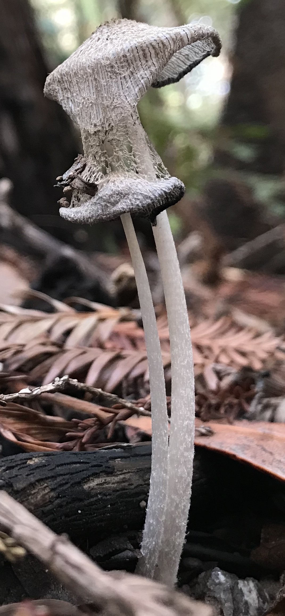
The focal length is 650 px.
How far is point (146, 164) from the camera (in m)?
0.12
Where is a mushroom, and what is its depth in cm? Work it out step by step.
Position in the image: (148, 196)
Endpoints: (118, 23), (174, 579)
Apparent size = sqrt((174 - 118)^2 + (579 - 23)^2) = 559 px
True size: about 10.1 cm
Depth = focal length * true size / apparent size = 650 * 10.1 / 559 = 11.7 cm
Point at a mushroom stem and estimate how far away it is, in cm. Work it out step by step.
Position in the image: (180, 408)
Endpoints: (165, 211), (174, 581)
Apparent size = sqrt((174 - 165)^2 + (581 - 211)^2) = 370 px
True size: about 7.0 cm
Depth = focal length * true size / apparent size = 650 * 7.0 / 370 = 12.3 cm
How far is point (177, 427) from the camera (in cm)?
12.3
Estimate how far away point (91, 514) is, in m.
0.12
